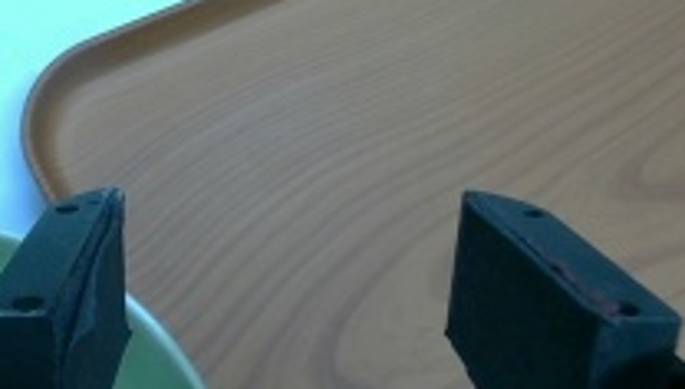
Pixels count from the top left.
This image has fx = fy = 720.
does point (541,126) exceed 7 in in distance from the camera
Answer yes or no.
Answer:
yes
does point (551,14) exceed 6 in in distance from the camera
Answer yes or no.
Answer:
yes
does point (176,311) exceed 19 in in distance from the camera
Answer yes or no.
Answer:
no
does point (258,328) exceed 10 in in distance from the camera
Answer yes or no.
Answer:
no
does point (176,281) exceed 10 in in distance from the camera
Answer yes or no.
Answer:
no
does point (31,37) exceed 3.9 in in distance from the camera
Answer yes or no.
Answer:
yes
